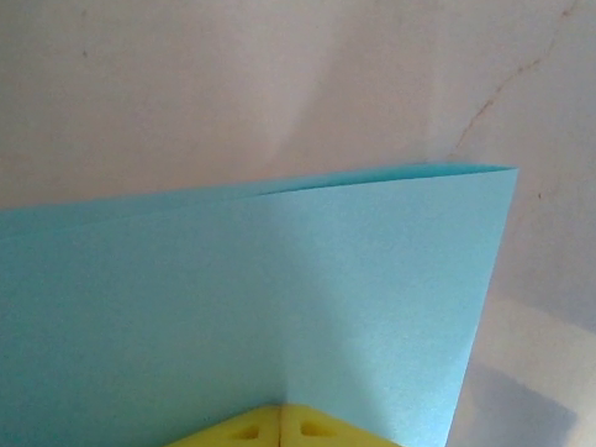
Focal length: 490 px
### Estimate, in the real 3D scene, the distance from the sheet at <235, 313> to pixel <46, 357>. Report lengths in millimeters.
Pixel <46, 357> lies at a distance from the sheet at <235, 313> of about 28 millimeters.

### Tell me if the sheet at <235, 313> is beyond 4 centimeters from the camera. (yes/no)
yes

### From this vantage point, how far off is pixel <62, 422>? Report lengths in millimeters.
From the viewpoint of this photo, pixel <62, 422> is 64 millimeters away.

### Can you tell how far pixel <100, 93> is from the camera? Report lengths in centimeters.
In camera coordinates, pixel <100, 93> has a depth of 5.5 centimeters.

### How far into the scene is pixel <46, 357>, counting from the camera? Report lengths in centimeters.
The camera is separated from pixel <46, 357> by 6.0 centimeters.

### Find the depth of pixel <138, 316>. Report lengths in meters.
The range from the camera to pixel <138, 316> is 0.066 meters.

